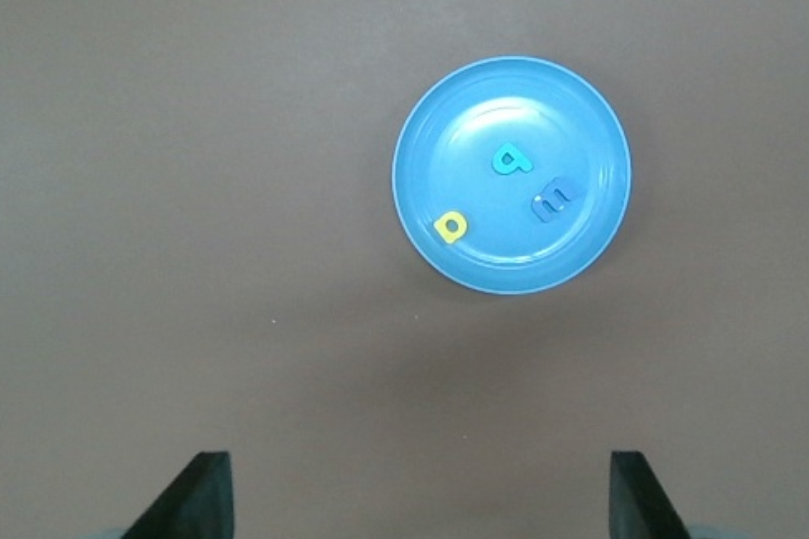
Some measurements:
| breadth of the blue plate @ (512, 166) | 0.20 metres |
